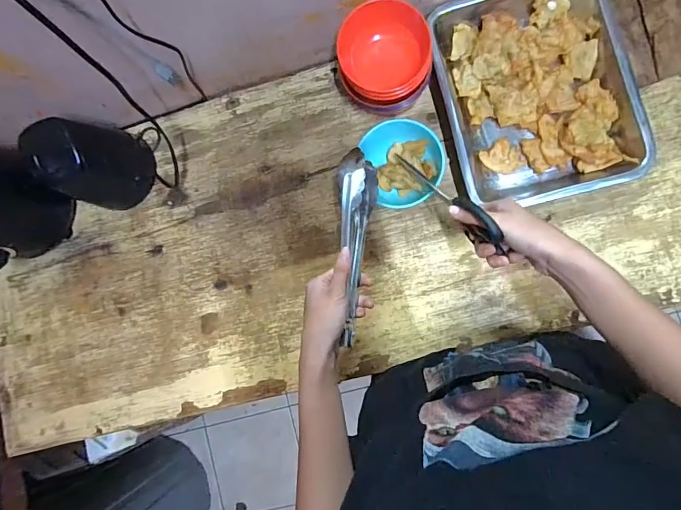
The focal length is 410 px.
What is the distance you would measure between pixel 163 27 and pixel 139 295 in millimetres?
368

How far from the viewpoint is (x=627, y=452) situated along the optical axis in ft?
0.783

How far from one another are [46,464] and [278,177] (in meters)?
0.871

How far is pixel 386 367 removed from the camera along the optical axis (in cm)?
55.4

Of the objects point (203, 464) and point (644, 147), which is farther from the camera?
point (203, 464)

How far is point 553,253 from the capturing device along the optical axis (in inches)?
14.19

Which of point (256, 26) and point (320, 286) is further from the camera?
point (256, 26)

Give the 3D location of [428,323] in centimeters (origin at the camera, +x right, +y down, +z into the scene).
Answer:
(11.9, 9.1, 54.6)

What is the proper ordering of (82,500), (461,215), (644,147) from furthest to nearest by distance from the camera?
(82,500)
(644,147)
(461,215)

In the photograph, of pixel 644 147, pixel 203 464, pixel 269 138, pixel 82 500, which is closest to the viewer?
pixel 644 147

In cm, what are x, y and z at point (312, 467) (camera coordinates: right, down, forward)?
(-2.4, 19.4, 38.4)

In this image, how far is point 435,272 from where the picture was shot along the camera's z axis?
55.0cm

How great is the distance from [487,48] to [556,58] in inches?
3.48

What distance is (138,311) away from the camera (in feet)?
2.080

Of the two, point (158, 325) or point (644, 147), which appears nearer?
point (644, 147)

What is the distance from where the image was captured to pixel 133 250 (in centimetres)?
64.2

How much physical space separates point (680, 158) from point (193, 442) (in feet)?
4.684

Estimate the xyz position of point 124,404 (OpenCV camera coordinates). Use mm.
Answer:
(-309, 216, 622)

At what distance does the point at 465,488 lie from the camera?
247mm

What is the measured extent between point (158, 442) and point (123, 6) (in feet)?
3.960

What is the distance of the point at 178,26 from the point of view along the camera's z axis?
48.4cm

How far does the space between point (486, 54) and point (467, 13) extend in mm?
72

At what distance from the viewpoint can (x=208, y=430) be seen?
1.370m
